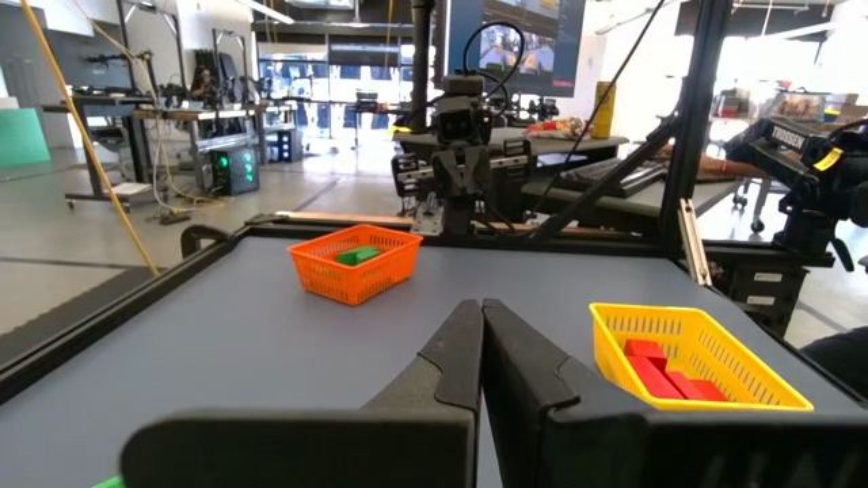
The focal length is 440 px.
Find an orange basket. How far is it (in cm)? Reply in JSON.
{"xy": [347, 283], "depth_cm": 51.6}
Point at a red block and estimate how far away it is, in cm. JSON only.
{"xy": [638, 347], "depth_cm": 40.6}
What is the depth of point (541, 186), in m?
0.971
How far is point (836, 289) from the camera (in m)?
2.745
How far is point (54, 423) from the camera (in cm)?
33.2
